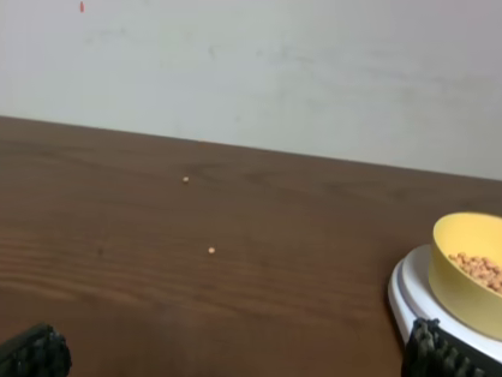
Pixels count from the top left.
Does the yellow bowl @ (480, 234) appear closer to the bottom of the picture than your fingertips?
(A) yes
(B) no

(B)

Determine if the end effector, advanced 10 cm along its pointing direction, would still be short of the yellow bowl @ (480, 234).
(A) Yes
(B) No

(A)

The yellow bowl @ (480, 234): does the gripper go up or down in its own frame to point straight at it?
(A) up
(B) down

(B)

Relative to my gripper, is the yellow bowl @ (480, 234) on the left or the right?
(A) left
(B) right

(B)

